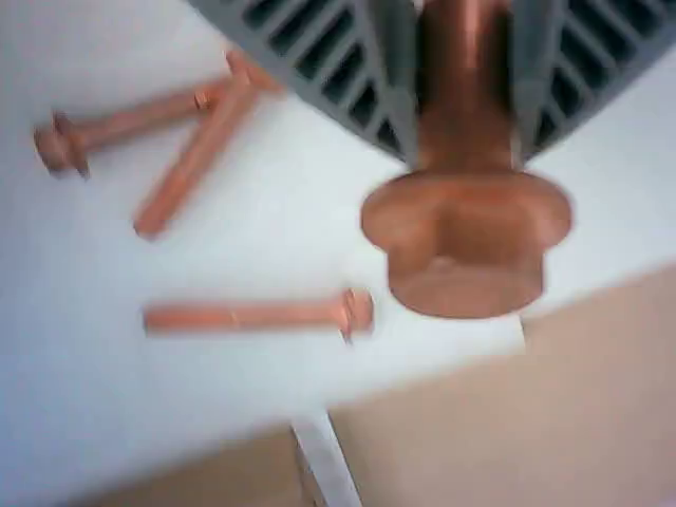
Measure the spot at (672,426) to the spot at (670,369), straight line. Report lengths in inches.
About 1.2 inches.
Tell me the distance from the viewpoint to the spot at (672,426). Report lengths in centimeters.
About 24.8 centimeters.
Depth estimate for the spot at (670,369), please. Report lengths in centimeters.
About 26.0 centimeters.
